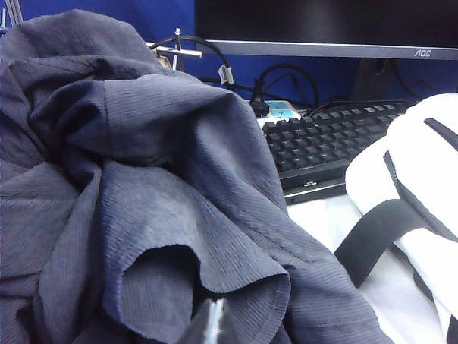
[request] Operator check: the black keyboard at [314, 149] left or right of TCP?
Options: left | right
[reply] right
[request] For the ribbed fabric at [144, 210], what's the left/right correction for the gripper?
Options: 45 millimetres right | 45 millimetres left
[reply] 45 millimetres left
[request] What is the depth gap between the gripper fingertips and the black keyboard at [314, 149], along the approach direction only?
Options: 307 millimetres | 114 millimetres | 503 millimetres | 188 millimetres
[reply] 307 millimetres
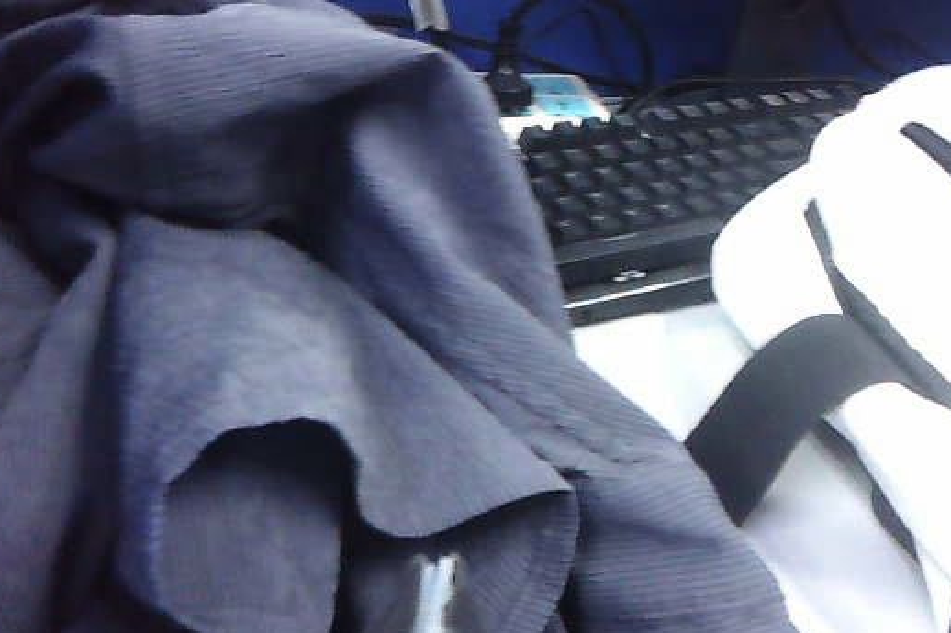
[request] Operator check: the black keyboard at [637, 191] left or right of TCP?
Options: right | left
[reply] right
[request] For the ribbed fabric at [303, 378], what's the left/right correction for the gripper?
Options: 35 millimetres right | 35 millimetres left
[reply] 35 millimetres left
[request] What is the depth gap between the gripper fingertips and the black keyboard at [637, 191], along the approach direction only?
Options: 311 millimetres | 1744 millimetres | 553 millimetres | 982 millimetres
[reply] 311 millimetres
